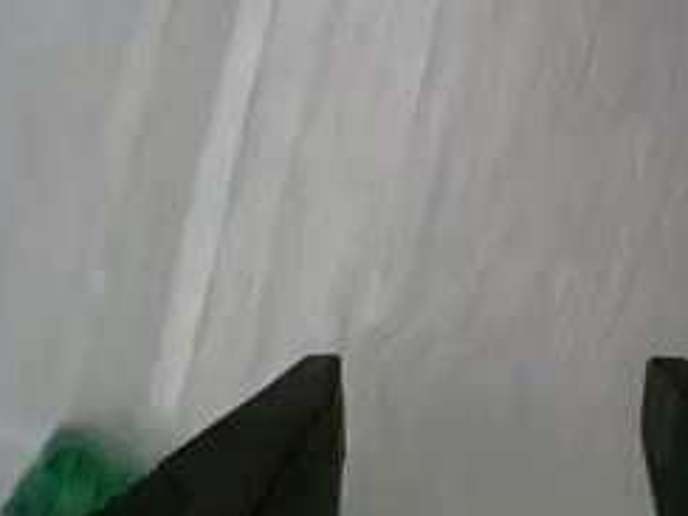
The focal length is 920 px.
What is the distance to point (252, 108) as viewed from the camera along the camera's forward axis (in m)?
0.30

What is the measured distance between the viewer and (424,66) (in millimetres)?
304

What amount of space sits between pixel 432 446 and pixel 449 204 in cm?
7.8

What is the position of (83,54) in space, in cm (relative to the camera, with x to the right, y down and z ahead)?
(-8.7, -6.8, 30.9)

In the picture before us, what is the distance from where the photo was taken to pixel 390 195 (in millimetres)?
300

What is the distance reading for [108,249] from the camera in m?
0.30

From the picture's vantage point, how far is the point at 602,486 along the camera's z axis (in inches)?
11.27

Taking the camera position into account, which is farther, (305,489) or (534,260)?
(534,260)

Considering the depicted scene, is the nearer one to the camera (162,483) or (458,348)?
(162,483)

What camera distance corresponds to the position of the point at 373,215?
0.30 meters

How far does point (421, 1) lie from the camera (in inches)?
12.08

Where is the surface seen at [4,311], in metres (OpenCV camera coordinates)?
(-0.110, 0.017, 0.300)

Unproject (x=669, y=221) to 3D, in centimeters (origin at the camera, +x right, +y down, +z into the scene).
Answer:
(10.7, -1.2, 29.5)

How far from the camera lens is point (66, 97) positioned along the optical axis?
0.31 meters

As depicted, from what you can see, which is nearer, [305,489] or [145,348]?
[305,489]

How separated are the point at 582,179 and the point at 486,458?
3.78 inches

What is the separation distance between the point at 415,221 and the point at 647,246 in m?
0.08

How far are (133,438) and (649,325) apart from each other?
0.555 ft

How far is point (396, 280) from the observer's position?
29.6cm

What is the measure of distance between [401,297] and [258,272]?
1.86 inches

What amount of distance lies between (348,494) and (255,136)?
0.12m
